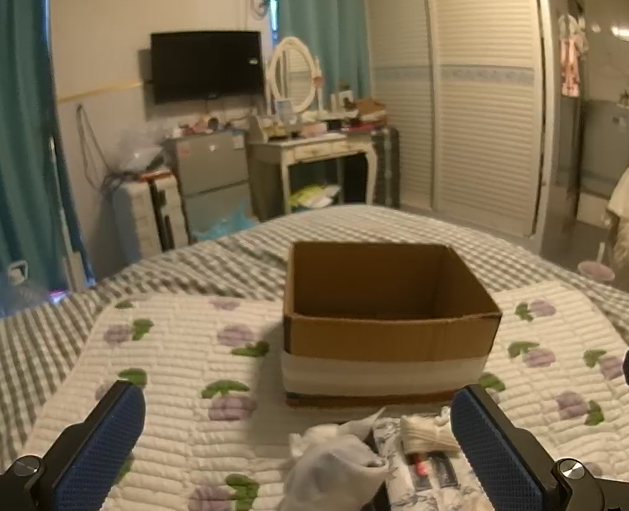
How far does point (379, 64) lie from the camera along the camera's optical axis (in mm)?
2735

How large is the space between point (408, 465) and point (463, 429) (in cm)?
18.9

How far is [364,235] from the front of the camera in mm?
751

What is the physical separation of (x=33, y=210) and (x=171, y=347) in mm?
1879

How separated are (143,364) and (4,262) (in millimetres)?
1918

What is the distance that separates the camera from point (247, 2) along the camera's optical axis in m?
2.103

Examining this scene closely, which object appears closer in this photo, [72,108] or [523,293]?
[523,293]

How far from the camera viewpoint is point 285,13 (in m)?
2.237

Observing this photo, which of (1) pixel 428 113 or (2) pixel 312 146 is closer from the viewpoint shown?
(2) pixel 312 146

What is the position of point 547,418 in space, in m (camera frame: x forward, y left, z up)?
(0.331, -0.256, -0.171)

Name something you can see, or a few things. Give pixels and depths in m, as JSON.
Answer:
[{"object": "rolled white cloth", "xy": [425, 433], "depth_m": 0.261}, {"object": "floral tissue pack", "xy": [422, 489], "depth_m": 0.230}, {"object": "white sock", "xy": [329, 495], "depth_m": 0.223}, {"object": "floral quilted mat", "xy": [172, 421], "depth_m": 0.346}]

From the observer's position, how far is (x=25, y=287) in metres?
1.291

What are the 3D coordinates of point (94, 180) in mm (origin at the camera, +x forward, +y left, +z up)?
(1844, 1210, 434)

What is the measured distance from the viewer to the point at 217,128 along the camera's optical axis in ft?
6.450

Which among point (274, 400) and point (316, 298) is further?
point (316, 298)

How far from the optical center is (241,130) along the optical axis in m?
1.996

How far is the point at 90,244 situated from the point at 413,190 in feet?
7.490

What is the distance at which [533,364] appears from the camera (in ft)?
1.338
